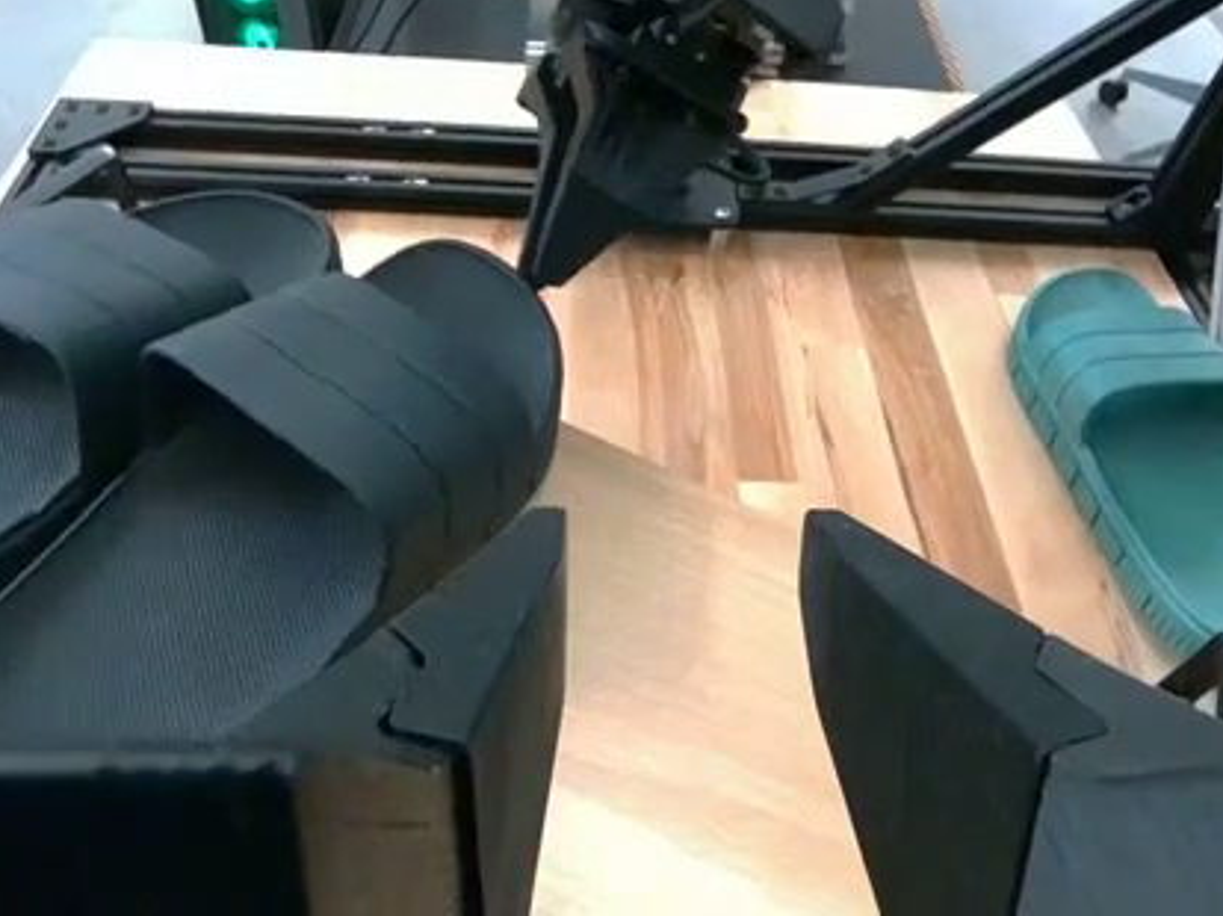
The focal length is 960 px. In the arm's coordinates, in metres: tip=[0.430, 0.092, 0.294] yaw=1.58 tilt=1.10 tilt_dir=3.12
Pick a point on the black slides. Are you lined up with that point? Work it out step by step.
Black slides: pixel (107, 471)
Spot straight below the gripper: (627, 897)
Gap right in the picture ≈ -0.144 m
Gap up in the picture ≈ 0.103 m
Picture right, in the arm's axes = (cos(yaw), sin(yaw)) = (cos(1.58), sin(1.58)) = (-0.009, 1.000)
Picture up, in the arm's axes = (-sin(yaw), cos(yaw)) = (-1.000, -0.009)
Move = gap right × picture right + gap up × picture up = -0.144 × (-0.009, 1.000) + 0.103 × (-1.000, -0.009) = (-0.102, -0.145) m
Target = tip + move = (0.430, 0.092) + (-0.102, -0.145) = (0.328, -0.053) m
Length of the move = √((-0.102)² + (-0.145)²) = 0.177 m
Lined up (within 0.02 m)? 0.177 ≥ 0.02, so no
